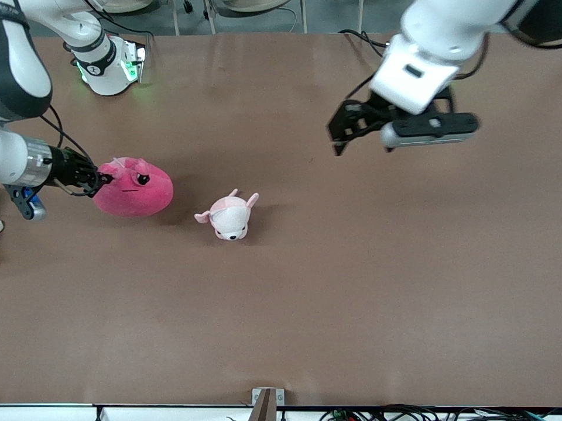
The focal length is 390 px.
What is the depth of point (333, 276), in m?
1.064
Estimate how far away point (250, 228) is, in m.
1.122
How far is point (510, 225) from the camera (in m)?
1.110
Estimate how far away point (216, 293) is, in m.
1.056
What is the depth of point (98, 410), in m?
0.961
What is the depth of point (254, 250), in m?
1.099
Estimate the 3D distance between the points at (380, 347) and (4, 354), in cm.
97.9
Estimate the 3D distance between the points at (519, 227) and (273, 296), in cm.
73.5
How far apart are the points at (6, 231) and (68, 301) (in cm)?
30.3
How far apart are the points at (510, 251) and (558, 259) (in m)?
0.128
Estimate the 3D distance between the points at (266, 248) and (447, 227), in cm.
52.3
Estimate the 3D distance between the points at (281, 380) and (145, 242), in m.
0.532
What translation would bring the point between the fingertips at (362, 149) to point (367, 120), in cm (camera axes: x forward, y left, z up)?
-9.0, 1.6, 2.5
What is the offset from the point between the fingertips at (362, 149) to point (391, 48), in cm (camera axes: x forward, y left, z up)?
-19.3, 1.7, 8.1
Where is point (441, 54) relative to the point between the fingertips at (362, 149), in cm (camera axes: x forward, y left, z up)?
-21.7, -2.7, 6.5
